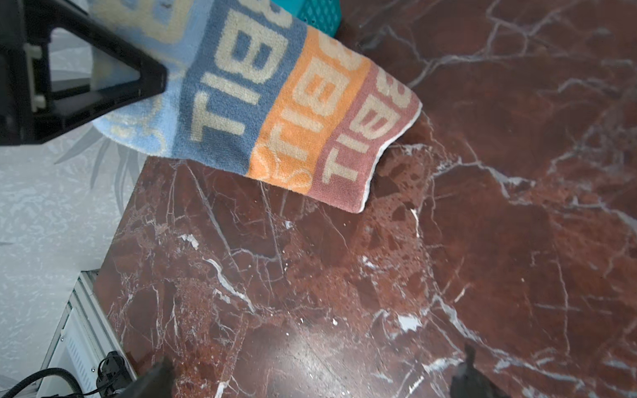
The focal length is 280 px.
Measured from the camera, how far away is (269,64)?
0.198 m

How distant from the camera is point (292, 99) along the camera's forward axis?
218 mm

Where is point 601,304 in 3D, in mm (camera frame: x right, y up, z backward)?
(207, -73, -210)

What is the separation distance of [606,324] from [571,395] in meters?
0.055

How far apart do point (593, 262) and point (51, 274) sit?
2.769 ft

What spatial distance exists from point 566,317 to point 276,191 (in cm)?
30.7

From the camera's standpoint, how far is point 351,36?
0.365 meters

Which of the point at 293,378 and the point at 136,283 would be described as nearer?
the point at 293,378

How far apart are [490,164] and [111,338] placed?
25.64 inches

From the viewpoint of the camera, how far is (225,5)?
0.174m

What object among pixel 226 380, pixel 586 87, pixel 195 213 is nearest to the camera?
pixel 586 87

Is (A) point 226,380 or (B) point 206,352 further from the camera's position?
(B) point 206,352

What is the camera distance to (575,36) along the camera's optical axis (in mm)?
253

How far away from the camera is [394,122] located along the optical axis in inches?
10.59

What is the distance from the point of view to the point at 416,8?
12.99 inches

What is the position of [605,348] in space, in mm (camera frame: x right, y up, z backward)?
(206, -101, -204)

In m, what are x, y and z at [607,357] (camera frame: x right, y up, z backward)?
(0.206, -0.106, -0.202)

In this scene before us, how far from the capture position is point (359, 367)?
0.280 meters

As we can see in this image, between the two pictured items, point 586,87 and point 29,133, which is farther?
point 586,87

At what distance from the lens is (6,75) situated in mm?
109

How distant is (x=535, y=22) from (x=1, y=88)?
1.235 ft

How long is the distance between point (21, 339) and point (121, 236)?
1.042ft

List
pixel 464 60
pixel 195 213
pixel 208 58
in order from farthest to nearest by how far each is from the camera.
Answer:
pixel 195 213, pixel 464 60, pixel 208 58
